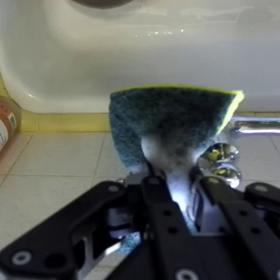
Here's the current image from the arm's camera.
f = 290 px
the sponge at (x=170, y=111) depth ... 144 mm
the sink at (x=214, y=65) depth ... 459 mm
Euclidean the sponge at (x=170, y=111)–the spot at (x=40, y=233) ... 85 mm
